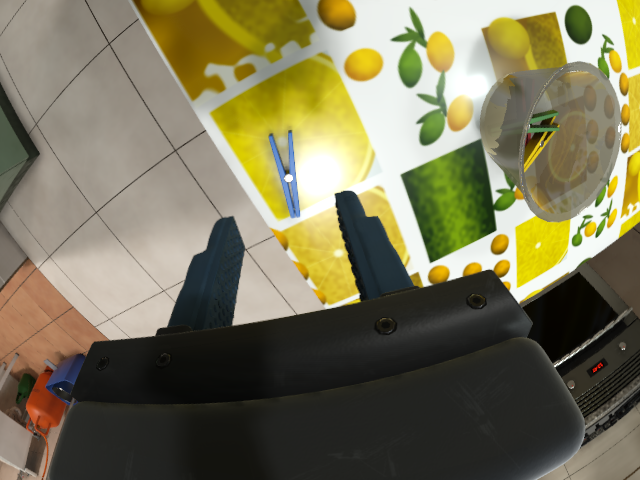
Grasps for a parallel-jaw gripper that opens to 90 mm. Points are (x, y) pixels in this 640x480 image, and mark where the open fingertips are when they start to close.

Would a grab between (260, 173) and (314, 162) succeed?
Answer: Yes

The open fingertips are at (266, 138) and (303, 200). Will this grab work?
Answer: No

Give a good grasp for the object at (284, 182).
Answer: [[266, 176], [309, 172]]

